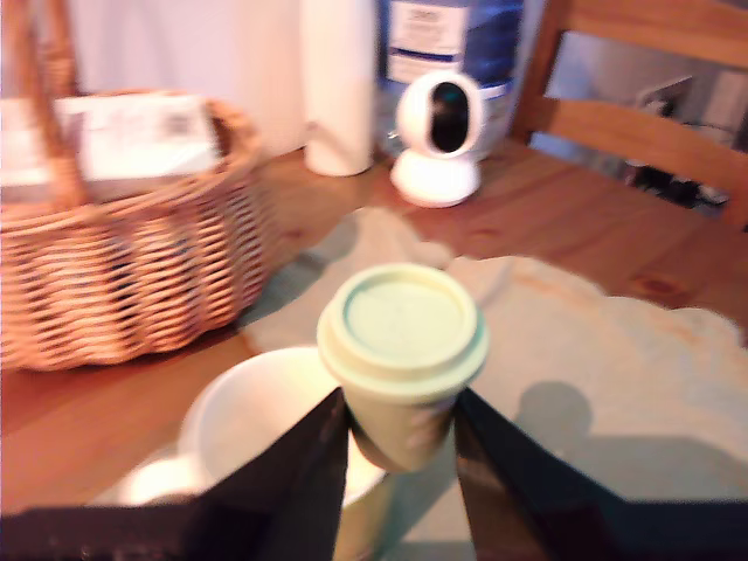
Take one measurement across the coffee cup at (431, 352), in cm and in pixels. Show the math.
Actual size ≈ 3.1 cm
Endpoints: (344, 390), (487, 329)
Size in the image = √((487 - 344)² + (390 - 329)²) = 155 px
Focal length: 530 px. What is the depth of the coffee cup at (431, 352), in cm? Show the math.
Depth = focal length × actual size / size in the image = 530 × 3.1 / 155 = 10.6 cm
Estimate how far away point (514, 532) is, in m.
0.08
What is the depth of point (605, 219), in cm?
50.5
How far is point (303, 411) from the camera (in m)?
0.24
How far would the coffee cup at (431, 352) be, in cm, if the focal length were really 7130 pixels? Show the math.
Depth = focal length × actual size / size in the image = 7130 × 3.1 / 155 = 142.6 cm
